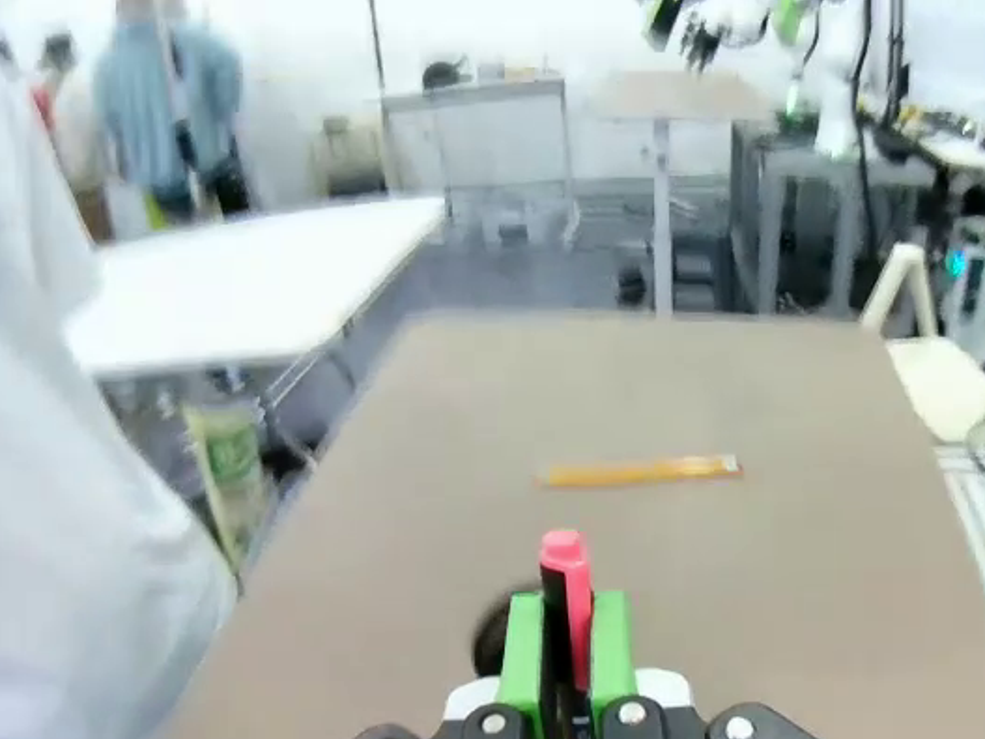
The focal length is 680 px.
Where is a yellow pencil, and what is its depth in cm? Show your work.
Pixel: (724, 464)
Edges: (546, 479), (738, 464)
Apparent size = √((738 − 546)² + (479 − 464)²) = 193 px
Physical size ≈ 17.1 cm
Distance = focal length × physical size / apparent size = 680 × 17.1 / 193 = 60.2 cm
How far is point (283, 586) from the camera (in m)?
0.522
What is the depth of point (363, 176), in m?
4.038
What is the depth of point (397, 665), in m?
0.460
